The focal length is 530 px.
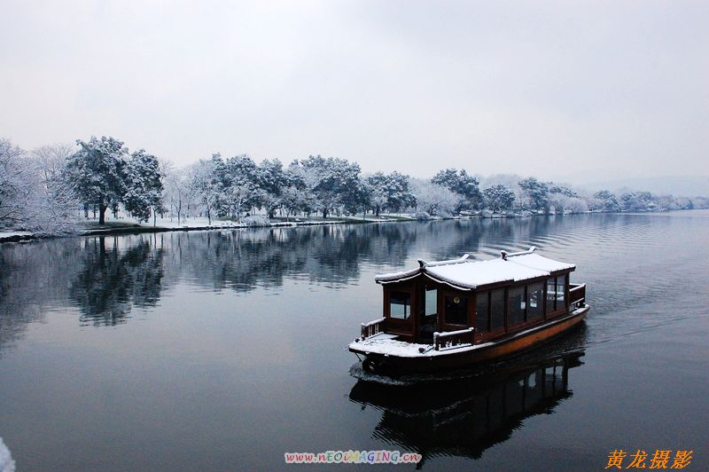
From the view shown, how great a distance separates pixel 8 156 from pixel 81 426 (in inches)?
2254

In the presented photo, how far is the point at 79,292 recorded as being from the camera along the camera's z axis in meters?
31.8

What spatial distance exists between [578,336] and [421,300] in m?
8.98

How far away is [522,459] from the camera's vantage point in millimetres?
12539

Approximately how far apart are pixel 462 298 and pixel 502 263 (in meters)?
4.42

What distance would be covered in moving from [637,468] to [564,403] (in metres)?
3.67

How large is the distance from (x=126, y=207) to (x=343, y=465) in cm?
7261

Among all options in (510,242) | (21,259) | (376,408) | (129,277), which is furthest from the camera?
(510,242)

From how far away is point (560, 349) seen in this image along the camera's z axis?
69.8 ft

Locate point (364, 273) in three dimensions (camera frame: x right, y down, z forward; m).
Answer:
(0.77, 2.85, 40.06)

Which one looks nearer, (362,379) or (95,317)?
(362,379)

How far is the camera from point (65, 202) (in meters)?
67.4

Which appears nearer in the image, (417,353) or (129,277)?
(417,353)

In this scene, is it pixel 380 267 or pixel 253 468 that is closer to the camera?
pixel 253 468

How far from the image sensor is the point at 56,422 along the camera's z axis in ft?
46.0

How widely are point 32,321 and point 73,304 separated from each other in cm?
375

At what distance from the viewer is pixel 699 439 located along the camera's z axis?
535 inches

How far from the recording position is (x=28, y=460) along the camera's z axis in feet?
39.7

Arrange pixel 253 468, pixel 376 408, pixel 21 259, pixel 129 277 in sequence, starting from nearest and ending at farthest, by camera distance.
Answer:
pixel 253 468, pixel 376 408, pixel 129 277, pixel 21 259

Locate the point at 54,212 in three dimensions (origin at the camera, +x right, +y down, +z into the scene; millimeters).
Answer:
(-36337, -2845, 64188)

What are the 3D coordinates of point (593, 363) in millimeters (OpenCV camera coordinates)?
(8831, 4702, 19594)

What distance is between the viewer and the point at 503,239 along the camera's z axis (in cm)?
7356

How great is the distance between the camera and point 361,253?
5409 centimetres
